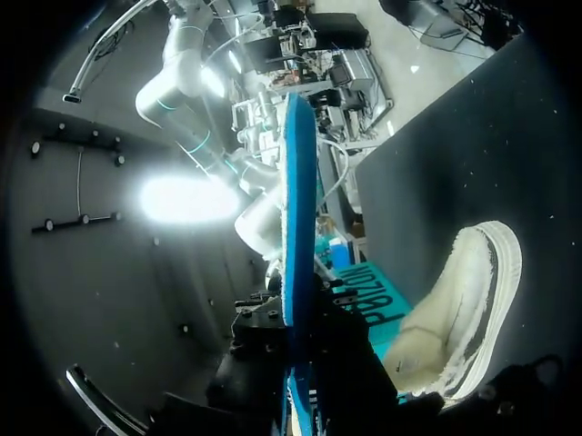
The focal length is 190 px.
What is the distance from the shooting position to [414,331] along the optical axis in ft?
0.55

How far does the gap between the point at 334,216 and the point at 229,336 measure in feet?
10.19

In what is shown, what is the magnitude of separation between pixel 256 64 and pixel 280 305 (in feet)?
7.51

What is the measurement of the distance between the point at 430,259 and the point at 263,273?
213.78 inches

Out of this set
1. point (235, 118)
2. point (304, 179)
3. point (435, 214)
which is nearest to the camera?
point (304, 179)

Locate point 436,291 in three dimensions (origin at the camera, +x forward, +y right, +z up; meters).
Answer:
(0.159, 0.144, -0.069)

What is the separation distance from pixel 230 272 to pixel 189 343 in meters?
2.02

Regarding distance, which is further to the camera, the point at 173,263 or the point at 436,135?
the point at 173,263

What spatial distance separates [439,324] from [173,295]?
285.0 cm

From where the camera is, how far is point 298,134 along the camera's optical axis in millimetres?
61

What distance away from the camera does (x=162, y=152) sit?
2.08 m

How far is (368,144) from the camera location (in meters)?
1.22

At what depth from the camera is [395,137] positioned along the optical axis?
302 mm

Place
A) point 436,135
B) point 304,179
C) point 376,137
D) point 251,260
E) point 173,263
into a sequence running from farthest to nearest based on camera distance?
point 251,260 > point 173,263 > point 376,137 > point 436,135 > point 304,179

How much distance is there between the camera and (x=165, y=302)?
74.86 inches

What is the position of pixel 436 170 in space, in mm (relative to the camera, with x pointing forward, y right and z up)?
(209, 185, 77)

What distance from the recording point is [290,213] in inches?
2.48

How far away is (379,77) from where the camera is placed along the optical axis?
1.28m

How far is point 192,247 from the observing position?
267.6 centimetres

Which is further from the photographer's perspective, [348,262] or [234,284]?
[234,284]

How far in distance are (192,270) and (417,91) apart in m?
3.42

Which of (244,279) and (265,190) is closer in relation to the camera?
(265,190)

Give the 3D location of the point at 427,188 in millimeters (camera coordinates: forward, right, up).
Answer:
(242, 192, 58)
